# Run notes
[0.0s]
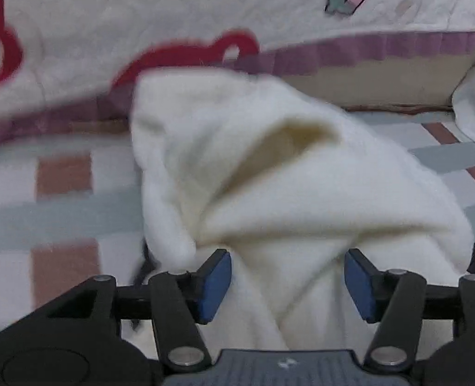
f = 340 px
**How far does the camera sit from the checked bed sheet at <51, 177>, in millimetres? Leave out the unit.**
347

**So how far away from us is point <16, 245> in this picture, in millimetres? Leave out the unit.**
282

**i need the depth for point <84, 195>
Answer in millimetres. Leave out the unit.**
339

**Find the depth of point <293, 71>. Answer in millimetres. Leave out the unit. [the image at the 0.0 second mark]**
476

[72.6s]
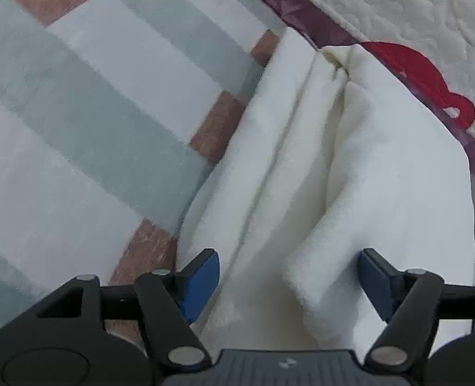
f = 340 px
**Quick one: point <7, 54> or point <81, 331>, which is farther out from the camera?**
point <7, 54>

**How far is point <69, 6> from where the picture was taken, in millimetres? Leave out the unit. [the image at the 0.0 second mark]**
323

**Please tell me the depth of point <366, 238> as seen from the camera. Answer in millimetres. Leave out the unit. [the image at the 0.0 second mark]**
140

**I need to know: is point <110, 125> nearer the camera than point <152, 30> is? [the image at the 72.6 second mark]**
yes

